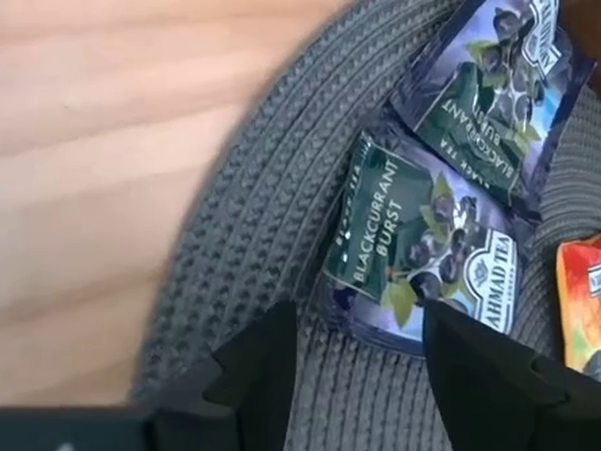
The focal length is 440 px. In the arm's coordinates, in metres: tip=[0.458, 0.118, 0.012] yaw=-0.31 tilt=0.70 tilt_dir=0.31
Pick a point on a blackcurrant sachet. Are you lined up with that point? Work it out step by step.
Blackcurrant sachet: pixel (419, 243)
Spot straight below the gripper: (352, 321)
Offset right in the picture ≈ 0.021 m
Offset up in the picture ≈ 0.020 m
Picture right, in the arm's axes = (cos(yaw), sin(yaw)) = (cos(-0.31), sin(-0.31)) = (0.952, -0.305)
Picture up, in the arm's axes = (-sin(yaw), cos(yaw)) = (0.305, 0.952)
Move = offset right × picture right + offset up × picture up = 0.021 × (0.952, -0.305) + 0.020 × (0.305, 0.952) = (0.026, 0.013) m
Goal = tip + move = (0.458, 0.118) + (0.026, 0.013) = (0.484, 0.131) m
Length of the move = √(0.026² + 0.013²) = 0.029 m
Lined up (within 0.02 m)? 0.029 ≥ 0.02, so no
